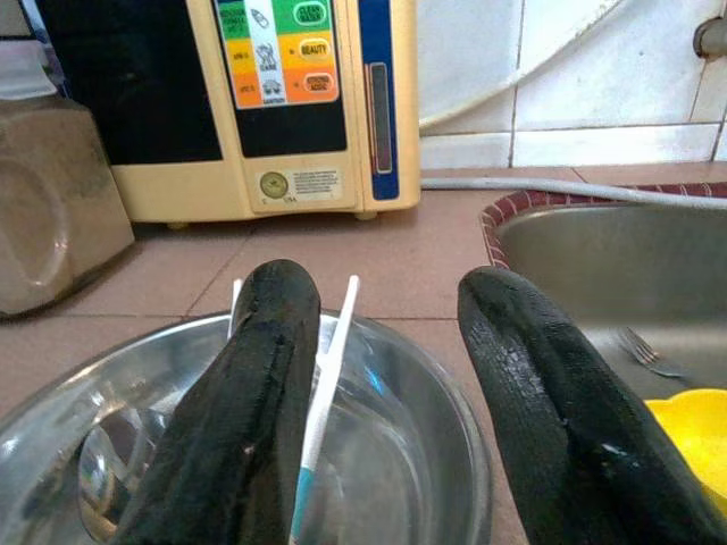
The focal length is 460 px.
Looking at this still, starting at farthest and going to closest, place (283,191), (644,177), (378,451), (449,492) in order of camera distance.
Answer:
(644,177), (283,191), (378,451), (449,492)

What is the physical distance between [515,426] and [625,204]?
0.372m

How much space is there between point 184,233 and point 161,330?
177 millimetres

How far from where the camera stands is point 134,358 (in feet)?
0.603

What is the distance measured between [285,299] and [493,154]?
40.6 centimetres

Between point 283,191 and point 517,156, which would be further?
point 517,156

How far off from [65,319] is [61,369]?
0.050 m

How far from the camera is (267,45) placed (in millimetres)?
268

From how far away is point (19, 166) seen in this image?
0.234m

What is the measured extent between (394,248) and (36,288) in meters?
0.214

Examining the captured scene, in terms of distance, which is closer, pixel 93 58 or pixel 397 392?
pixel 397 392

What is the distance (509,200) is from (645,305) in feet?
0.555

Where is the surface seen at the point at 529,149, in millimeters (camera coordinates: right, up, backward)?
(160, 123, -444)

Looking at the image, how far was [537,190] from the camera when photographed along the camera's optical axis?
0.389 m

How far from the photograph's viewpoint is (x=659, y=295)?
0.410 metres

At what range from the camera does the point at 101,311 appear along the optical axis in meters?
0.264

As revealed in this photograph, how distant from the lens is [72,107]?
266 millimetres

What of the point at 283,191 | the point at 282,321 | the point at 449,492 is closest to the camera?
the point at 282,321

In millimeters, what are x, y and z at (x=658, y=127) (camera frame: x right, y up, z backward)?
(278, 140, -428)

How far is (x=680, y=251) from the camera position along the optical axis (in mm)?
389

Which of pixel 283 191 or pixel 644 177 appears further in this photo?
pixel 644 177

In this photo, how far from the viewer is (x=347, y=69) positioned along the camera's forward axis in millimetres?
274

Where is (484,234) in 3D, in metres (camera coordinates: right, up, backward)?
(0.084, 0.028, -0.325)
